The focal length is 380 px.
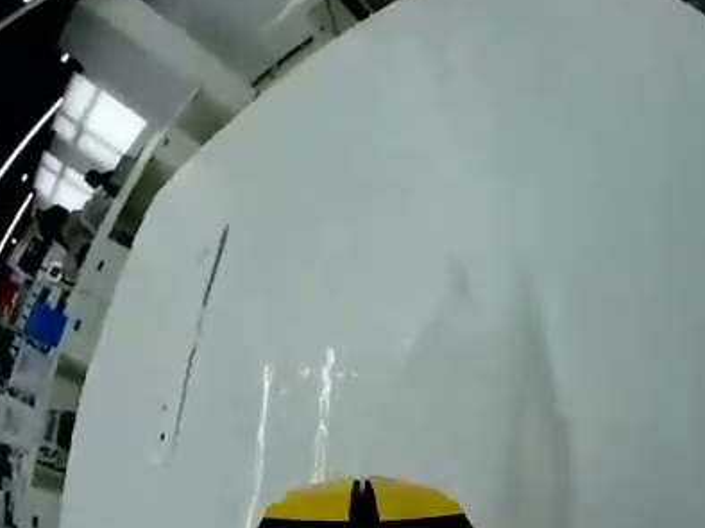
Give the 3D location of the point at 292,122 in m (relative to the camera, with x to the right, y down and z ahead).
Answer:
(-0.087, -0.208, 0.524)

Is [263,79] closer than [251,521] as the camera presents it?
No

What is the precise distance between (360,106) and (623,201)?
311 millimetres

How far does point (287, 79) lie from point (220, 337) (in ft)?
1.88

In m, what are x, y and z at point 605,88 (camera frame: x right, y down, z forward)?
(0.172, -0.126, 0.198)

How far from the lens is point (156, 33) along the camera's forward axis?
3397 mm

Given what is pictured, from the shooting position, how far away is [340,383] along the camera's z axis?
22.2 centimetres

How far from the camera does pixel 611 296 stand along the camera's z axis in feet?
0.47

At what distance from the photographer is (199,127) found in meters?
4.05

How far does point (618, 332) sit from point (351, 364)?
0.15 meters

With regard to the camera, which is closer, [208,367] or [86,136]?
[208,367]

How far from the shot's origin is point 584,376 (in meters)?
0.14

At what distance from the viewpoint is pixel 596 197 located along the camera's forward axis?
171 mm

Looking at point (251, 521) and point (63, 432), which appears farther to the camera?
point (63, 432)

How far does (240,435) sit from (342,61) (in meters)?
0.54

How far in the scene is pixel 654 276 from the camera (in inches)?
5.22

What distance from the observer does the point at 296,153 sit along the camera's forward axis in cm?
45.0

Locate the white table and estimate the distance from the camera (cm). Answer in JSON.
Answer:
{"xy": [630, 195], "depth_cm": 15.8}
